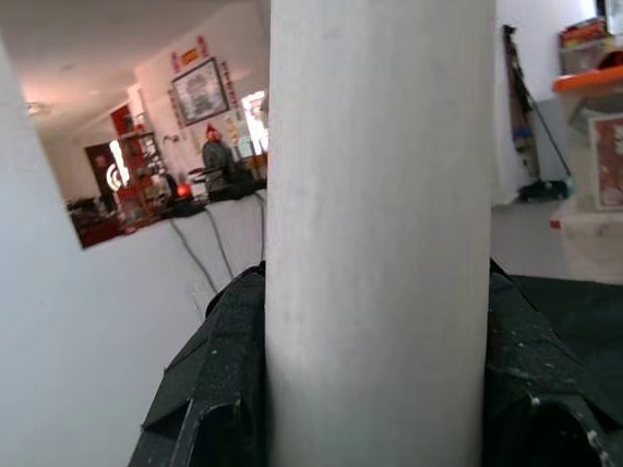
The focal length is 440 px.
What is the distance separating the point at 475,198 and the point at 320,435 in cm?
4.1

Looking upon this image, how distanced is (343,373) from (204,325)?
2.6 centimetres

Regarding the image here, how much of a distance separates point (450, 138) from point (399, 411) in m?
0.038

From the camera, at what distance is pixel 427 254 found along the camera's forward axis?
6.0cm

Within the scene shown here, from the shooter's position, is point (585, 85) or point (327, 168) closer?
point (327, 168)

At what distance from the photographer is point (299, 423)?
0.066m

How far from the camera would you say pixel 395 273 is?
2.36 inches

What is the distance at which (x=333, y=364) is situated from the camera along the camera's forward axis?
0.205 ft

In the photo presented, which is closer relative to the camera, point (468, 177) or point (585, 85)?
point (468, 177)

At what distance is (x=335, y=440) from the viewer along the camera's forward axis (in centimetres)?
6.4

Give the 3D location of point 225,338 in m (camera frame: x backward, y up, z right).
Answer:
(-0.070, -0.016, -0.013)

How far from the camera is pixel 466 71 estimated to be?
0.199 feet

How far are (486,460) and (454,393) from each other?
15mm

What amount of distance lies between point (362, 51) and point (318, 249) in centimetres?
2.7

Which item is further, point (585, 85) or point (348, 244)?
point (585, 85)

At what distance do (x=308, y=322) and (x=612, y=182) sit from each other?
38.42 inches

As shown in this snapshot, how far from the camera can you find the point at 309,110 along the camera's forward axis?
0.062 m

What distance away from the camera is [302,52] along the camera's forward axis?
0.203ft

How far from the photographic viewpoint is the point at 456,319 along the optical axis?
0.206ft

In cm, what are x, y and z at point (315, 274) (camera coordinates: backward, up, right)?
(-6.2, -0.6, 0.1)

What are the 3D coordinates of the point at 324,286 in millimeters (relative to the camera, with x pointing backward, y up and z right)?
(-62, -7, 2)
